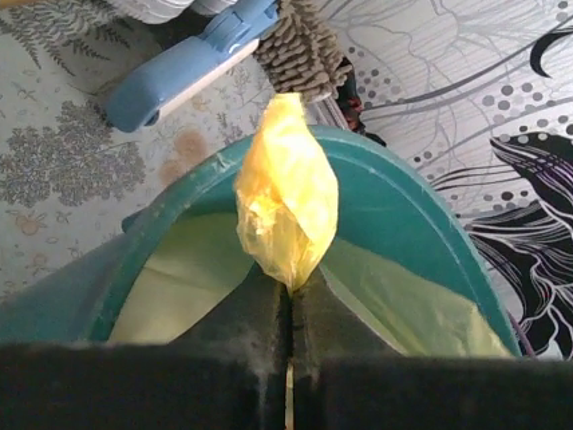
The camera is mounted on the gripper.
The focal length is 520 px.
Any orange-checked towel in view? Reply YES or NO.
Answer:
NO.
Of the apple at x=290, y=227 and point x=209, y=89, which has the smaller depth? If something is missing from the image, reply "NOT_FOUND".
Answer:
NOT_FOUND
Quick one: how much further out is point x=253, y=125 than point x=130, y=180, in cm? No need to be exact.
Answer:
14 cm.
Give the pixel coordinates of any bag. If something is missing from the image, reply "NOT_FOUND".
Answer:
x=285, y=204
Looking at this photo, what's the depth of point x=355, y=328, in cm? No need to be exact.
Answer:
9 cm.
